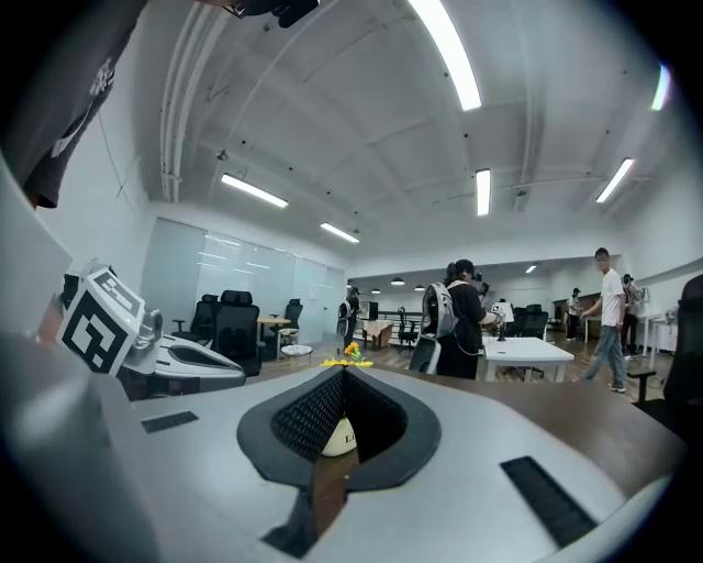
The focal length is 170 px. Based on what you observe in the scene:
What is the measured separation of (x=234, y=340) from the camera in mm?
1529

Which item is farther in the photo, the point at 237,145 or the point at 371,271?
the point at 371,271

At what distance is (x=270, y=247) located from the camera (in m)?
3.616

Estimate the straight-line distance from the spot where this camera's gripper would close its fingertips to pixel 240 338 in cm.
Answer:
199.4

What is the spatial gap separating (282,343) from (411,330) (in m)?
2.906

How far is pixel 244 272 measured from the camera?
10.354ft

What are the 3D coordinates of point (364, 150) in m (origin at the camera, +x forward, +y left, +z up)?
(2.387, -0.208, 2.219)

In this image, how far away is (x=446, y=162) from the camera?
2.338 meters

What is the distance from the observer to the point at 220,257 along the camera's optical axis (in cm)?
280.5

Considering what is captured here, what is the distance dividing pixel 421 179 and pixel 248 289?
422.0 centimetres

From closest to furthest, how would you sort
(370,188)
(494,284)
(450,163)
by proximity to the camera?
(450,163), (370,188), (494,284)

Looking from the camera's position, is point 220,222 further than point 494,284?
No

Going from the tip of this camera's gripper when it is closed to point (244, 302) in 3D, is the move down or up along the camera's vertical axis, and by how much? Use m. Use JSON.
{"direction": "down", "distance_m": 0.196}

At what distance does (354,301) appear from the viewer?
13.036 feet

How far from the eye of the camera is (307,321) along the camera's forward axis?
13.710 feet

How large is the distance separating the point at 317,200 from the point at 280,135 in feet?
5.326

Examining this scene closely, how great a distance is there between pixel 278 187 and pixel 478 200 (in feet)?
12.438

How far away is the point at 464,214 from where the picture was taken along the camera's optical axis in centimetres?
358.8

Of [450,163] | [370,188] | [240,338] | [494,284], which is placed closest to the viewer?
[240,338]

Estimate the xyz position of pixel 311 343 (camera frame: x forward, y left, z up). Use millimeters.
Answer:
(4186, 1071, -1660)

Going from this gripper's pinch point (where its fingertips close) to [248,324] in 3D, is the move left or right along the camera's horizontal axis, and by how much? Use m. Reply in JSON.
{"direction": "left", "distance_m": 1.157}

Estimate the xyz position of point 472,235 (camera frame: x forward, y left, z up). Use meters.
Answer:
(3.461, -2.952, 1.102)

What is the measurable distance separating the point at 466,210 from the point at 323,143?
11.631 feet

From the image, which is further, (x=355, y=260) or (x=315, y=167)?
(x=355, y=260)

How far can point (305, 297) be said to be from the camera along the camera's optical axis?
422.1 cm

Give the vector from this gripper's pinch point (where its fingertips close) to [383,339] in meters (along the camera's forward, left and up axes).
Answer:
(4.049, -0.842, -1.464)

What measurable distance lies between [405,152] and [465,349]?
2983 mm
